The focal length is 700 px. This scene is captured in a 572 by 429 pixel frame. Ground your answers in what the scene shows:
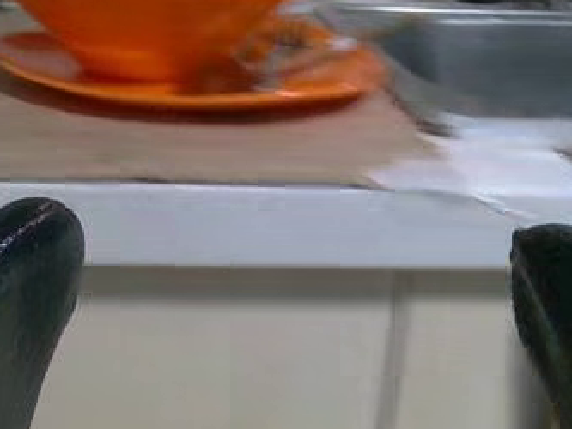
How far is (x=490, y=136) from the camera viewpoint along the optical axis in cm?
33.9

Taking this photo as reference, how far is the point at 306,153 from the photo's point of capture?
0.31 metres

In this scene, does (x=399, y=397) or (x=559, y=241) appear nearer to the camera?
(x=559, y=241)

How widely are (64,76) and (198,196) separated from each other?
0.501 ft

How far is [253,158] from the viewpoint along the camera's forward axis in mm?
297

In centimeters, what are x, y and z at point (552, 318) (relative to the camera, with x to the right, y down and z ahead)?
(3.4, 1.3, 9.3)

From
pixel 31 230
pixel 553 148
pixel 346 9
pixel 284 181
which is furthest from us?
pixel 346 9

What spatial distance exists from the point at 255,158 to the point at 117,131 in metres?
0.07

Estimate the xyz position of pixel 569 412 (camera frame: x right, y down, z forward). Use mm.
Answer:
(35, 25, 90)

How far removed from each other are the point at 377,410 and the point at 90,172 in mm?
180

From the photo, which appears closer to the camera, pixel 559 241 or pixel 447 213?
pixel 559 241

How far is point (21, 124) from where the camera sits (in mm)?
324

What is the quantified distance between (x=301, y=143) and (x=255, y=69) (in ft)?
0.30

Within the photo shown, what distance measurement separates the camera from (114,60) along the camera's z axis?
37.1 cm

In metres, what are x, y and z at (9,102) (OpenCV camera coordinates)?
(-0.149, -0.060, 0.360)

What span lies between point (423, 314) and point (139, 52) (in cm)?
19.8

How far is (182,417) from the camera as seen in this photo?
336 mm

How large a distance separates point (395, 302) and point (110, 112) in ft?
0.55

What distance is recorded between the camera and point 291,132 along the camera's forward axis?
0.33m

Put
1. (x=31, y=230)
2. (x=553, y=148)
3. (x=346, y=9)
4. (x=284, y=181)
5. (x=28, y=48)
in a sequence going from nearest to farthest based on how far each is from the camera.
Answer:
(x=31, y=230) → (x=284, y=181) → (x=553, y=148) → (x=28, y=48) → (x=346, y=9)

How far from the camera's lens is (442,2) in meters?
0.76

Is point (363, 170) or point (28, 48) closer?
point (363, 170)

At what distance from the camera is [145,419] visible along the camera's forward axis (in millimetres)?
334
